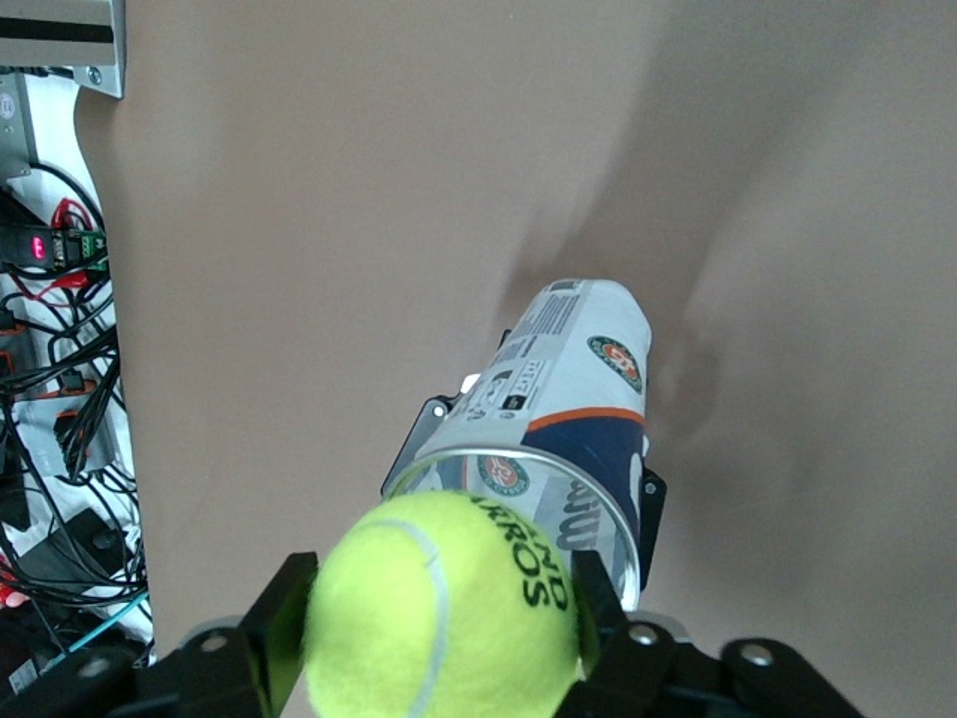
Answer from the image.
Q: Compute the distance from the fingertips to the yellow tennis ball located at <444, 606>. Give it in mm.
A: 46
Q: In the gripper's camera frame: up or down to point at the can located at <561, 427>?
A: up
Q: Estimate how far the can located at <561, 427> sits to the left or right of the gripper tips. Give it in mm.
A: right by 35
Q: How far in front of the tool tip does the can located at <561, 427> sit along the approach axis, ignoring sideways offset? Give it in mm.
A: 14
